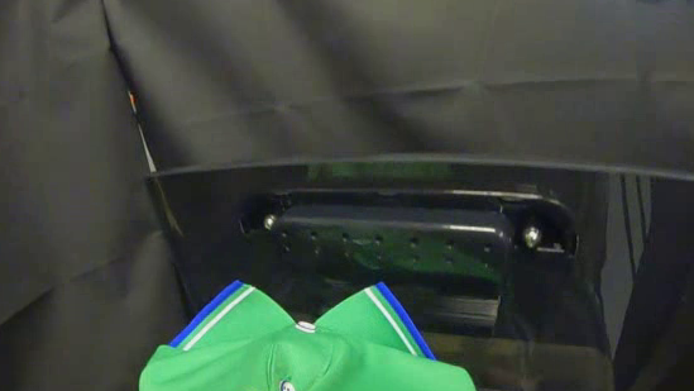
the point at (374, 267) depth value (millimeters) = 241
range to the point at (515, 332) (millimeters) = 238
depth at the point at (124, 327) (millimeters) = 637
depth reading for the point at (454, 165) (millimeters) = 206
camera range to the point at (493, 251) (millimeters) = 208
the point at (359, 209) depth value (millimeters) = 230
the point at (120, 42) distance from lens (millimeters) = 606
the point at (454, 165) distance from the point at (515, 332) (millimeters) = 132
